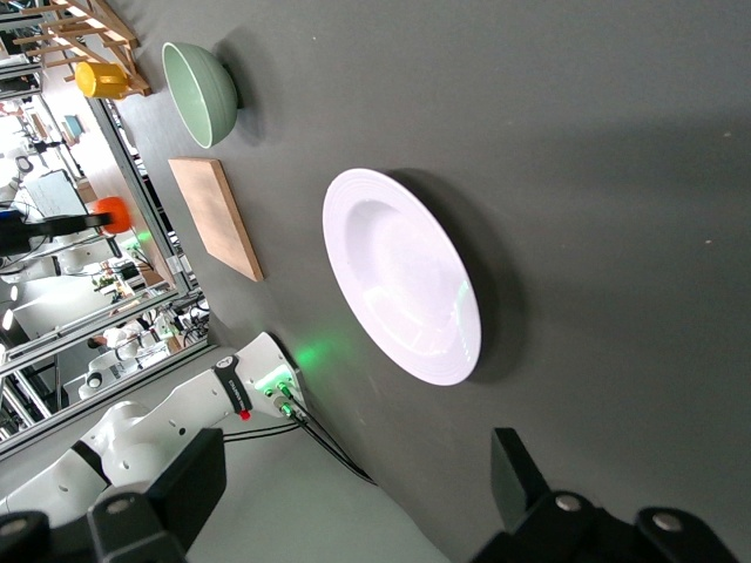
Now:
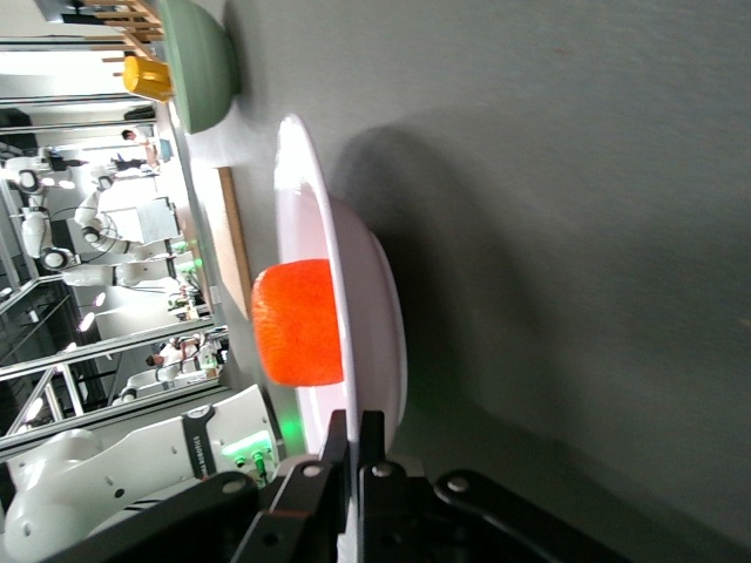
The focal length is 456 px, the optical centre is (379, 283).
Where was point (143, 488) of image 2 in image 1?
[198, 425]
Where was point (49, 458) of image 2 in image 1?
[116, 420]
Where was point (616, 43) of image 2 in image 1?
[511, 155]
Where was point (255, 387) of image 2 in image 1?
[264, 334]
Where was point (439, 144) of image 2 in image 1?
[438, 176]
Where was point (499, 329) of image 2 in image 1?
[477, 255]
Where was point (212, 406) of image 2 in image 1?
[234, 355]
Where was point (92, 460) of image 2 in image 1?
[153, 412]
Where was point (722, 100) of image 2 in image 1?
[542, 180]
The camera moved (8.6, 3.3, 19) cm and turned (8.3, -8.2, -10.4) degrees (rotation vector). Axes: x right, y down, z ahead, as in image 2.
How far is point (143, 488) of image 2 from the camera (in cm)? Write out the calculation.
In image 1: (198, 425)
Lens distortion: small
Corrected for the turn = (198, 425) rotated by (-8.3, 8.2, 10.4) degrees = (234, 462)
Parallax in x = 234 − 143 = 91 px
Pixels from centre = 234 − 379 = -145 px
Depth = (focal length × move right − pixels from centre × move ahead) / parallax = (456 × 8.6 − (-145) × 19) / 91 = (3921.6 − (-2755)) / 91 = 6676.6 / 91 = 73.4 cm
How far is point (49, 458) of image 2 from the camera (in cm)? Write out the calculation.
In image 1: (116, 420)
Lens distortion: small
Corrected for the turn = (116, 420) rotated by (-8.3, 8.2, 10.4) degrees = (162, 438)
Parallax in x = 162 − 49 = 113 px
Pixels from centre = 162 − 379 = -217 px
Depth = (focal length × move right − pixels from centre × move ahead) / parallax = (456 × 8.6 − (-217) × 19) / 113 = (3921.6 − (-4123)) / 113 = 8044.6 / 113 = 71.2 cm
